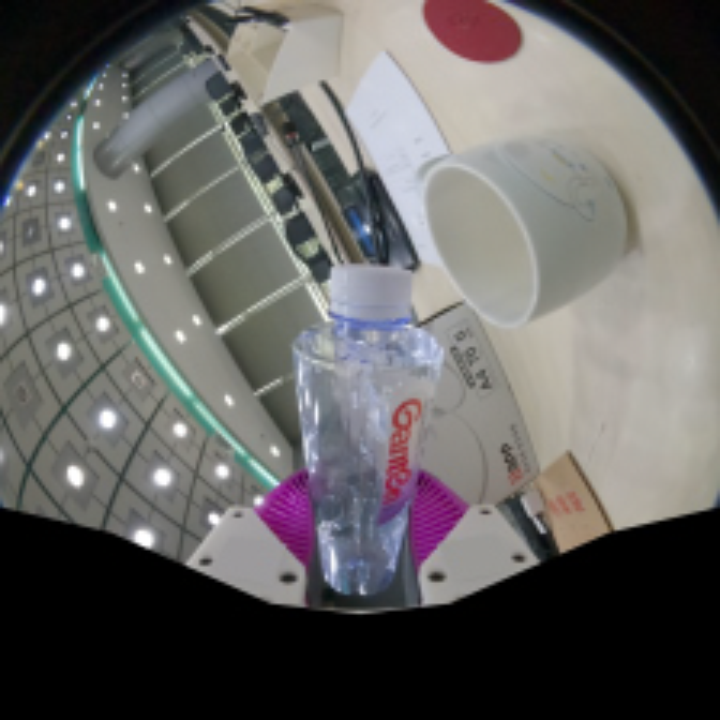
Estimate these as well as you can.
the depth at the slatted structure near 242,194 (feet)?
14.0

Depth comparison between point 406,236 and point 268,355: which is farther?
point 268,355

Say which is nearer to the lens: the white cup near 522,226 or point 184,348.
white cup near 522,226

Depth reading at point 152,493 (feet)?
5.4

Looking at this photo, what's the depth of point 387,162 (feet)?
1.1

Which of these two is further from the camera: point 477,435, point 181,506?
point 181,506

